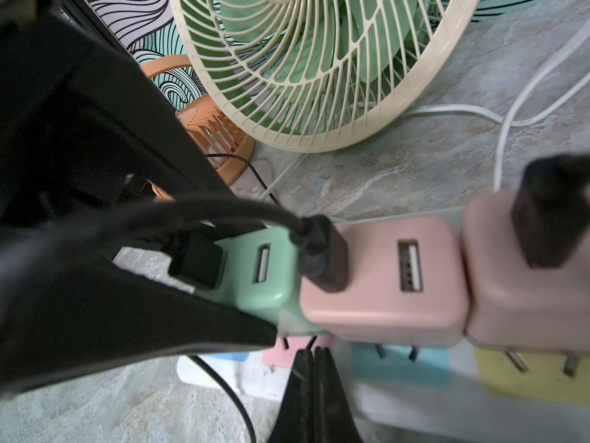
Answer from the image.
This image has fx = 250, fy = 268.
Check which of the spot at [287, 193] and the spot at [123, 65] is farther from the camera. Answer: the spot at [287, 193]
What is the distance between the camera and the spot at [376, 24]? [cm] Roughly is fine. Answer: about 15 cm
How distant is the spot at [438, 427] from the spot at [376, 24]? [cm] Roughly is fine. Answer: about 19 cm
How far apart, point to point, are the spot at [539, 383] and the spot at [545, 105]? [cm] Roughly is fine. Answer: about 18 cm
